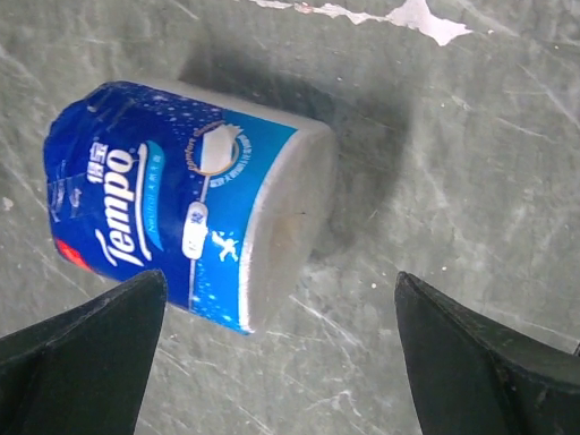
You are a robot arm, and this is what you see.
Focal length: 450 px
Seen from the camera, the blue-wrapped roll seen at 190,220 lies at a depth of 180 mm.
The blue-wrapped roll seen at 190,220 lies at a distance from pixel 445,120 of about 137 mm.
Looking at pixel 141,189 and pixel 445,120, the camera sits closer to pixel 141,189.
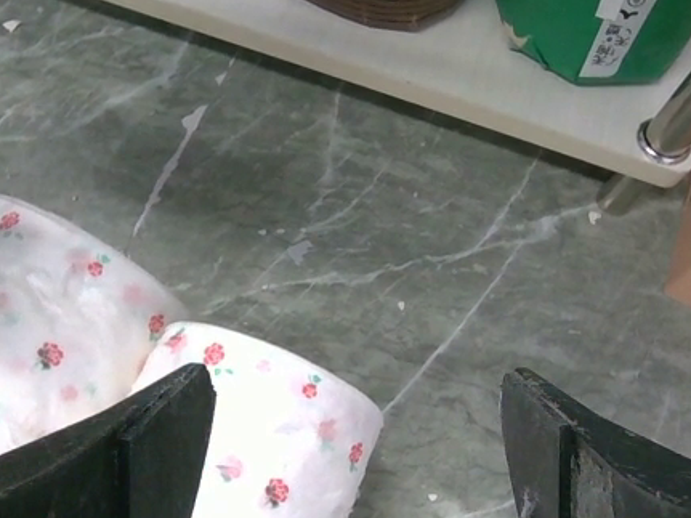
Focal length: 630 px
Seen from the camera, the dotted roll seen at 273,485 lies at a depth of 221 mm.
The dotted roll seen at 273,485 lies at a distance from the counter seen at 465,244 of about 210 mm.
Looking at pixel 8,37 and pixel 395,353, the camera sits closer to pixel 395,353.
